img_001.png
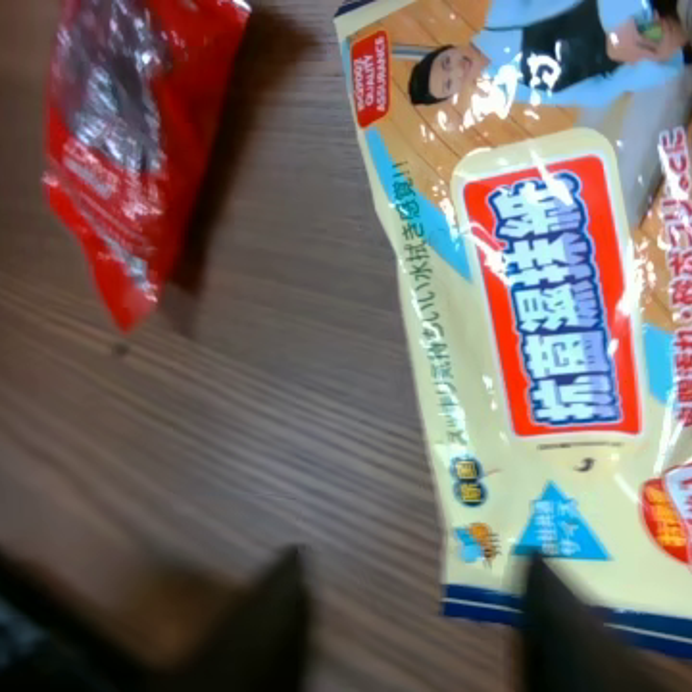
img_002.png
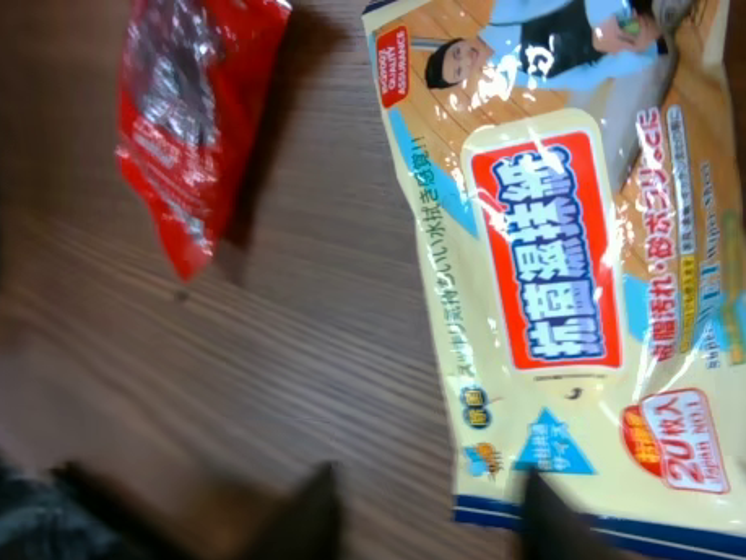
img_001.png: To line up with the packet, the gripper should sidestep right.
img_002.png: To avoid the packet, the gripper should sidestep left.
